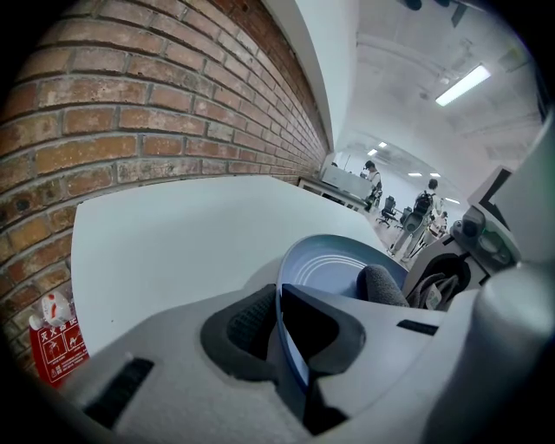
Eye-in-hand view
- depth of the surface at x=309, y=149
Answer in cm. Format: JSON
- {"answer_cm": 137.6}
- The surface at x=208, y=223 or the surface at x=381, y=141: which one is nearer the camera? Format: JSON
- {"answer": "surface at x=208, y=223"}
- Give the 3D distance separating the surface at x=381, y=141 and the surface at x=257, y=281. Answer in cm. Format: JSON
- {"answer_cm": 384.2}
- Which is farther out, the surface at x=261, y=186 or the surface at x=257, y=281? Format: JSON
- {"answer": "surface at x=261, y=186"}
